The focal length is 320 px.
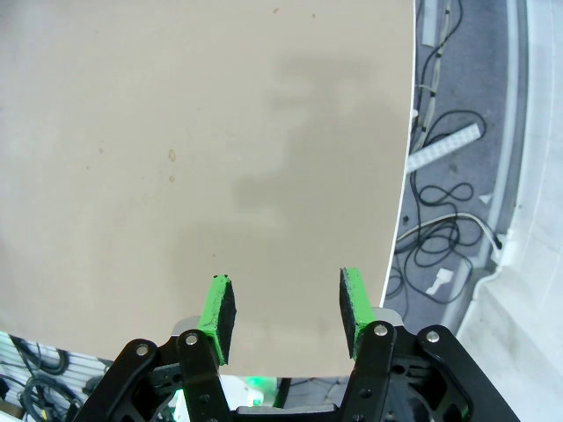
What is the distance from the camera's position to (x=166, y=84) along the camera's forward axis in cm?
25.8

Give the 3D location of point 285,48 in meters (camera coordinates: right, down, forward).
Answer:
(0.003, -0.146, 0.250)

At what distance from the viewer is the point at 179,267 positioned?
12.75 inches

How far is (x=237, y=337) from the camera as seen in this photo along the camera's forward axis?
0.361 metres

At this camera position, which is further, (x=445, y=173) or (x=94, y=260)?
(x=445, y=173)

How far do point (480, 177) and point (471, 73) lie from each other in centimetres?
44.8

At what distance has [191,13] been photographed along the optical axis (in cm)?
23.5

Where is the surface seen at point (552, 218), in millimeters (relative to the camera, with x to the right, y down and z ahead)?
(1071, 5, 933)

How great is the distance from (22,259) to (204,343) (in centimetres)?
38.7

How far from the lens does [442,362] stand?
0.277 feet

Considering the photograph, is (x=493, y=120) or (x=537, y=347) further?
(x=493, y=120)

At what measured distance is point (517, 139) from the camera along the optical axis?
1128mm

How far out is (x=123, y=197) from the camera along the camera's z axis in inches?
11.61

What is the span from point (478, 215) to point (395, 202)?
1228 millimetres

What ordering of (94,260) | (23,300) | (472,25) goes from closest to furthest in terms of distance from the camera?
(94,260)
(23,300)
(472,25)

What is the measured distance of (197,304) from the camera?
34.1 cm

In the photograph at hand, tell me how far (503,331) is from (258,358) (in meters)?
1.310

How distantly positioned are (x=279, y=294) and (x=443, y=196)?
1.134 meters

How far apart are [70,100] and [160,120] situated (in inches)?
4.17

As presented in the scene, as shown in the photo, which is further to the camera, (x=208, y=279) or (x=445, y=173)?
(x=445, y=173)

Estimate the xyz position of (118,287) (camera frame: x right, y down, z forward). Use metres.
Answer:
(-0.191, 0.082, 0.332)

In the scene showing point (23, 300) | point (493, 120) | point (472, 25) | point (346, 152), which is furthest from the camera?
point (493, 120)

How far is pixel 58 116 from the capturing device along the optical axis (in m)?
0.261
